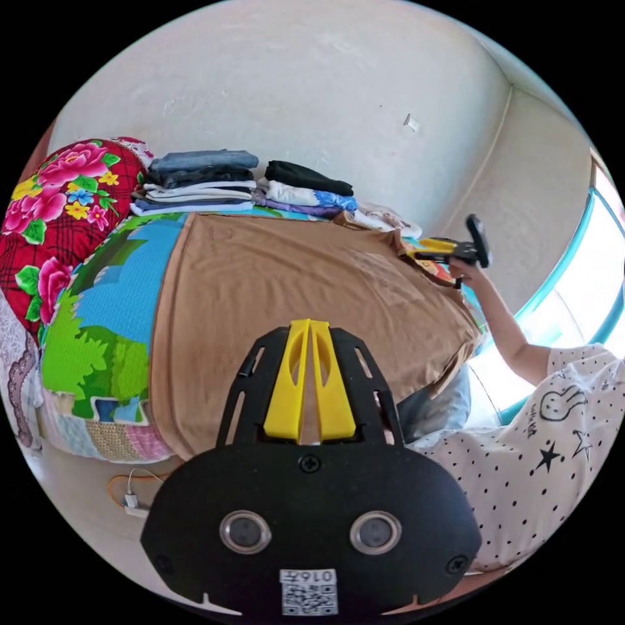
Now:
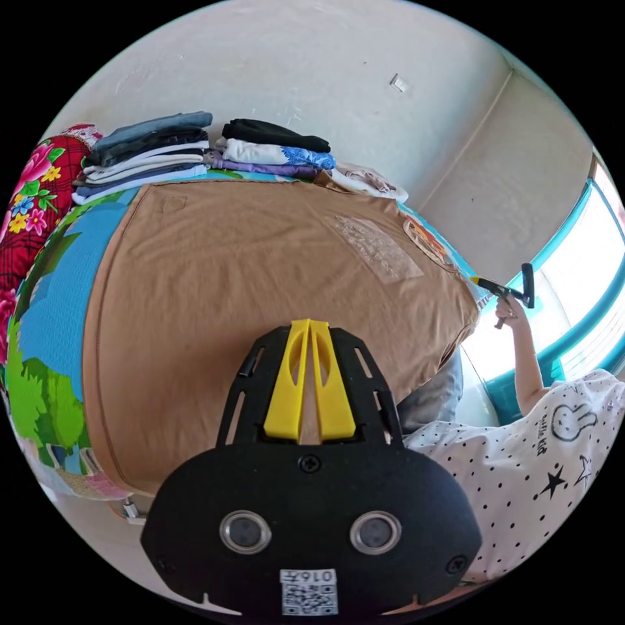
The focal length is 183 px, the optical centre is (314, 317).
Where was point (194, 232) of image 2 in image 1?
[244, 257]
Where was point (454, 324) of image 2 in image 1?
[451, 337]
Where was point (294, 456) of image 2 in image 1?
on the gripper
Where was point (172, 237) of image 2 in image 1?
[227, 260]
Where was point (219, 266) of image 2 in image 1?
[267, 284]
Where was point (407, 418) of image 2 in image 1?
[415, 431]
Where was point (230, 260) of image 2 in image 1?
[274, 281]
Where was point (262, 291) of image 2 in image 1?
[298, 304]
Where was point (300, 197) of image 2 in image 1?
[323, 234]
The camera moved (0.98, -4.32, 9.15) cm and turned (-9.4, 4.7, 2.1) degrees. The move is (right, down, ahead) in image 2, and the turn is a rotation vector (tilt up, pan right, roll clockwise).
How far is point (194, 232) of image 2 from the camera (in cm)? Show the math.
Same point in image 1: (244, 257)
Lens distortion: too large to triangulate
Depth ≈ 25.4 cm
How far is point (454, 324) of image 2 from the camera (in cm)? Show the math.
Same point in image 1: (451, 337)
Lens distortion: too large to triangulate
Depth ≈ 36.0 cm
